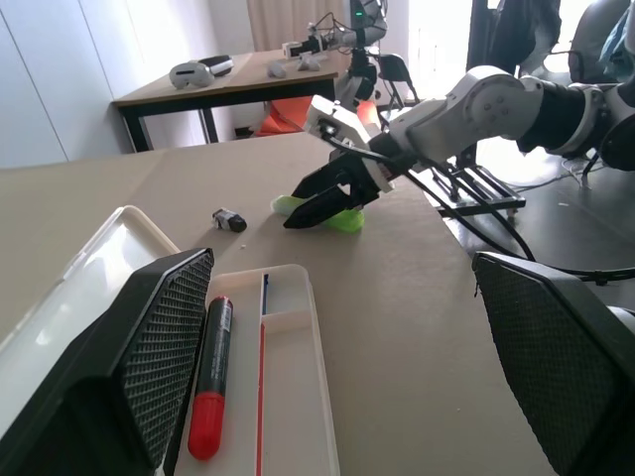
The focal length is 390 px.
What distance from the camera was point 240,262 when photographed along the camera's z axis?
38.7 cm

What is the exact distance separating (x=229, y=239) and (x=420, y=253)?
0.671 feet

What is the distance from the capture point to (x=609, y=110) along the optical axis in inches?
13.44

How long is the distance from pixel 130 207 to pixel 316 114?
0.192 m

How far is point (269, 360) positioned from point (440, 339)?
0.119m

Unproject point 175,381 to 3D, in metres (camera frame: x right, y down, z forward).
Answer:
(-0.028, 0.028, 0.077)

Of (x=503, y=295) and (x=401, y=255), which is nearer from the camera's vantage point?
(x=503, y=295)

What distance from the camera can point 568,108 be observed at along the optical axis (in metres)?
0.350

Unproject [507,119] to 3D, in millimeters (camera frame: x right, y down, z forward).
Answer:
(174, -112, 355)

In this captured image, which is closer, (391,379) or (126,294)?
(126,294)

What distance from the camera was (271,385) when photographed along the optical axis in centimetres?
25.0

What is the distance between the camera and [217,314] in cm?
29.8

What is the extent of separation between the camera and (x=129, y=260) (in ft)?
0.895

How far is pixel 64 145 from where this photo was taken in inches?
37.09

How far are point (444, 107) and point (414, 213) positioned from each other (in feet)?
0.435

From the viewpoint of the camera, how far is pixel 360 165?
390 mm

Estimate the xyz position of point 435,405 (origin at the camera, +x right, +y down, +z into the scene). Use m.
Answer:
(0.068, 0.095, 0.225)

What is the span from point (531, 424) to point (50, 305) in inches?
8.81

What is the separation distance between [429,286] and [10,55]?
39.23 inches

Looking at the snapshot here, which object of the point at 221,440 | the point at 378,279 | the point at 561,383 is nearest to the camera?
the point at 561,383

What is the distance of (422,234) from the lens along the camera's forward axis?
1.335ft

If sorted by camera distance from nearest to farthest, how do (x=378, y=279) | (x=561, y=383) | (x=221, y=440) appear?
1. (x=561, y=383)
2. (x=221, y=440)
3. (x=378, y=279)

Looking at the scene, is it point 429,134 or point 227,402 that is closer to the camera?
point 227,402
